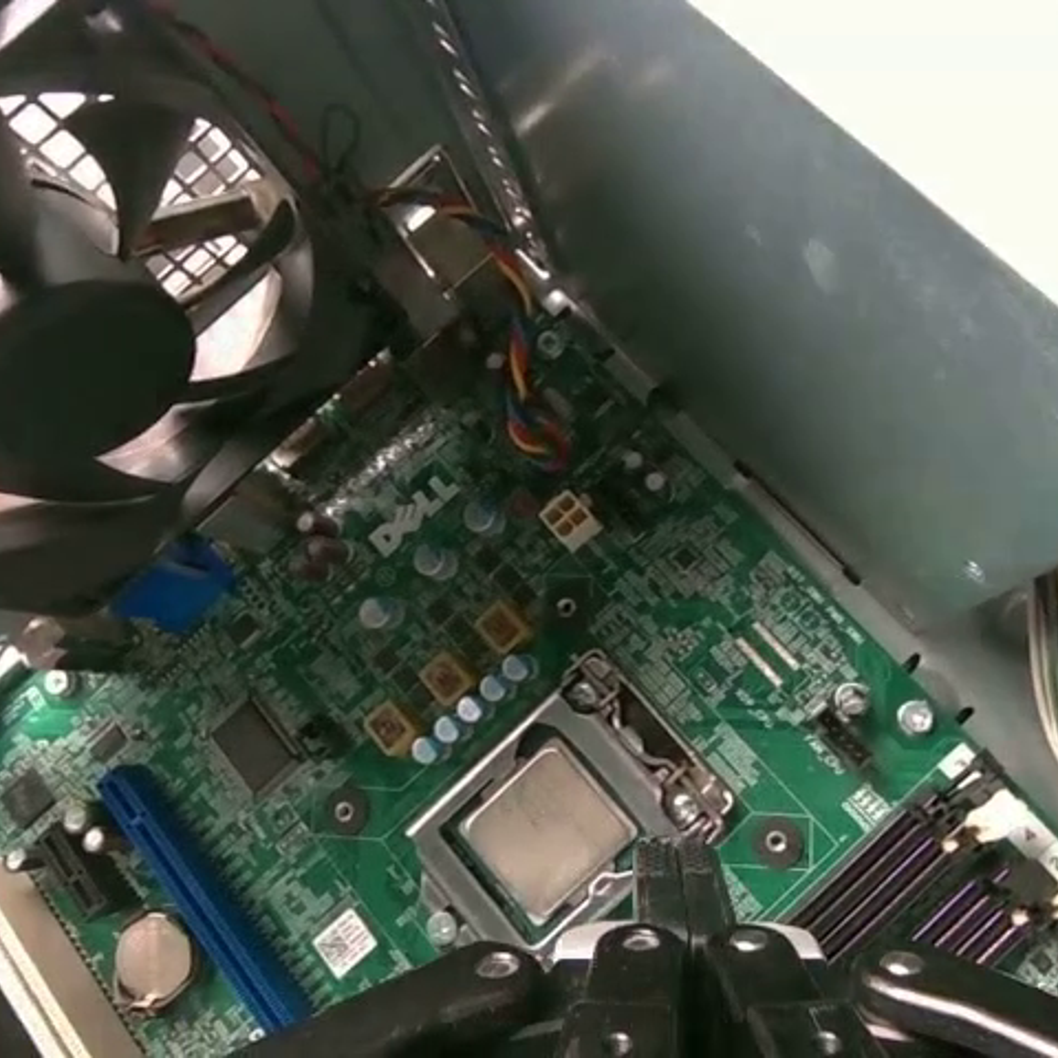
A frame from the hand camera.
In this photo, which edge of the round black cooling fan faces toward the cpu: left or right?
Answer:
Right.
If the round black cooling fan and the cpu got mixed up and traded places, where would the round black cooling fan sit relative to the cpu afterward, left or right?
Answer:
Right.
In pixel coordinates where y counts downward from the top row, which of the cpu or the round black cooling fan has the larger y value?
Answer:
The cpu.
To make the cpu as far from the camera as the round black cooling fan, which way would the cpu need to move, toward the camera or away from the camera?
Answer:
Toward the camera.
